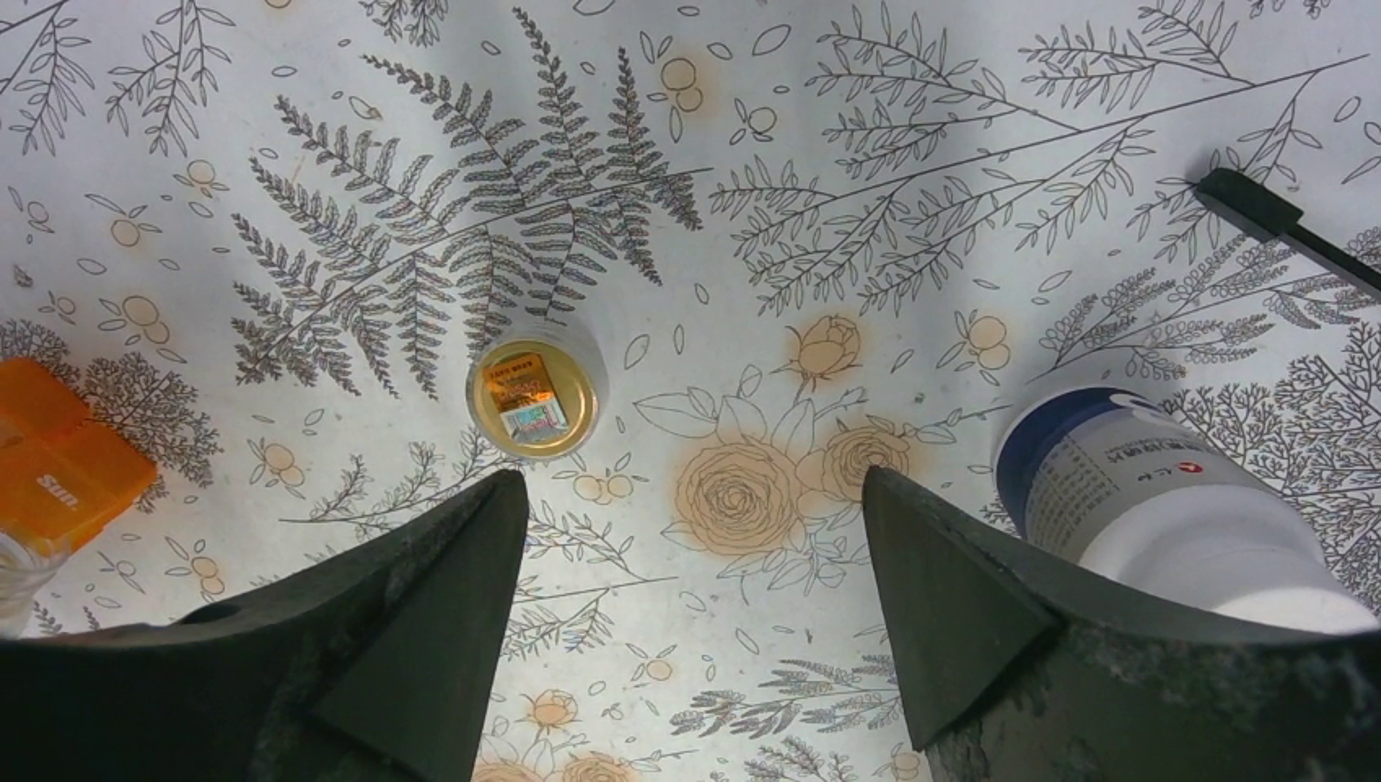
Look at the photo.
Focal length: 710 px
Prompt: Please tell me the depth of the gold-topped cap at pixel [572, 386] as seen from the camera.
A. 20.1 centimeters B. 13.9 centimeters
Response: A. 20.1 centimeters

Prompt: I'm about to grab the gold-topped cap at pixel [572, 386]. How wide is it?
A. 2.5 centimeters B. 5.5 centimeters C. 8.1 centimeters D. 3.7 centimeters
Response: D. 3.7 centimeters

